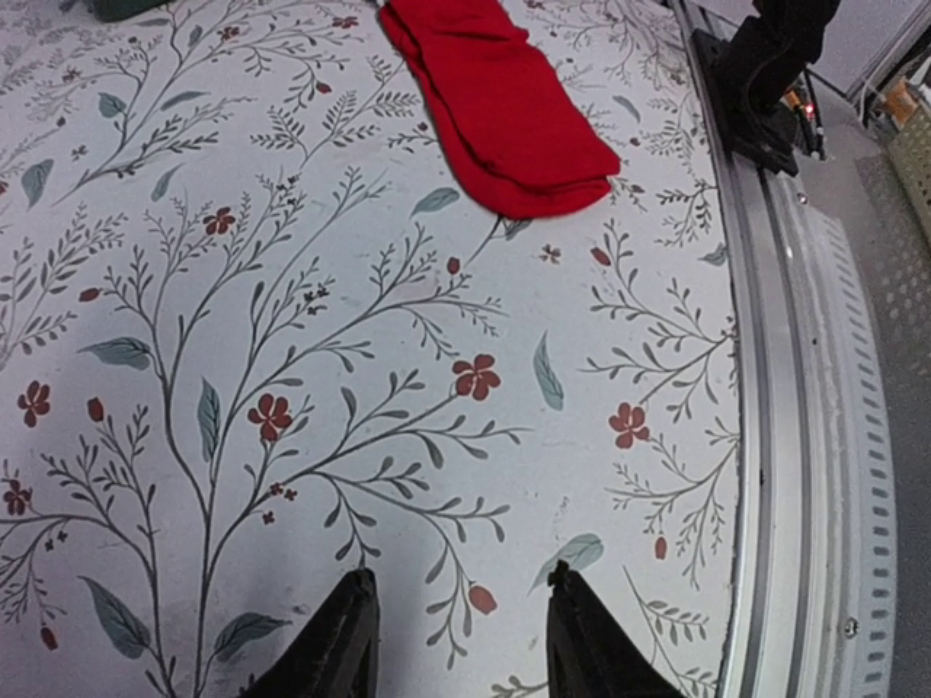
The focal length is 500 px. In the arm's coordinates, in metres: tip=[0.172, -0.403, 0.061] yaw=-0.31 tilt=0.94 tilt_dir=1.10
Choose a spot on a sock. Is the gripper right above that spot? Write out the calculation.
Sock: pixel (518, 144)
Where the gripper would land: (424, 589)
Error right in the picture ~ 0.037 m
Error up in the picture ~ 0.192 m
Picture right, in the arm's axes = (cos(yaw), sin(yaw)) = (cos(-0.31), sin(-0.31)) = (0.952, -0.305)
Picture up, in the arm's axes = (-sin(yaw), cos(yaw)) = (0.305, 0.952)
Move = error right * picture right + error up * picture up = 0.037 * (0.952, -0.305) + 0.192 * (0.305, 0.952) = (0.094, 0.171) m
Target = tip + move = (0.172, -0.403) + (0.094, 0.171) = (0.266, -0.232) m
Distance to move = sqrt(0.094**2 + 0.171**2) = 0.195 m
Lined up (within 0.02 m)? 0.195 >= 0.02, so no
